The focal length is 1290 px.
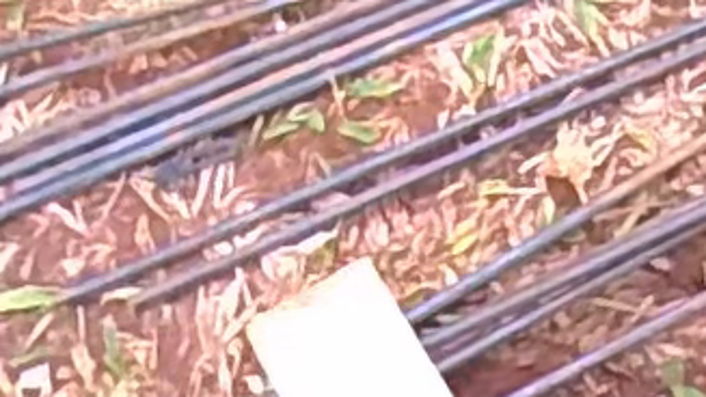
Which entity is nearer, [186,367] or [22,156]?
[186,367]

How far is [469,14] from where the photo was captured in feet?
2.111

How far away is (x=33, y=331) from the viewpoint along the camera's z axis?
61.8 centimetres

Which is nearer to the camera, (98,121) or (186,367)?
(186,367)

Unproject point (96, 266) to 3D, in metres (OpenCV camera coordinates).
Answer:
(-0.120, 0.031, 0.628)

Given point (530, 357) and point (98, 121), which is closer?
point (530, 357)

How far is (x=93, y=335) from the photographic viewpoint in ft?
2.004

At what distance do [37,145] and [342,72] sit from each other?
0.155m

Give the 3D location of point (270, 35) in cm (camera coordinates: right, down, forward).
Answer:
(-4.2, -8.3, 66.2)

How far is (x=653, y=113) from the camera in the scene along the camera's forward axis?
61.7cm

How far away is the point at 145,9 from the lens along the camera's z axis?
0.679 metres

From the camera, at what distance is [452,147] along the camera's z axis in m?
0.628

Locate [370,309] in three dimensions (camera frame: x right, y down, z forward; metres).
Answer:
(0.007, 0.043, 0.507)

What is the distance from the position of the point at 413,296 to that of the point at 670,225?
121mm

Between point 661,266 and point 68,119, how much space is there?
30.2cm

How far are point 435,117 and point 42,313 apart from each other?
20.5cm

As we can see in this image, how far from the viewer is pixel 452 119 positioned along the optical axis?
632mm

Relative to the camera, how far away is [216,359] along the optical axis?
1.949 ft

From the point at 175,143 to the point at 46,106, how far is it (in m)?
0.072

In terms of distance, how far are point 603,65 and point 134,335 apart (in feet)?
0.846

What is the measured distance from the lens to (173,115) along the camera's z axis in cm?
65.2
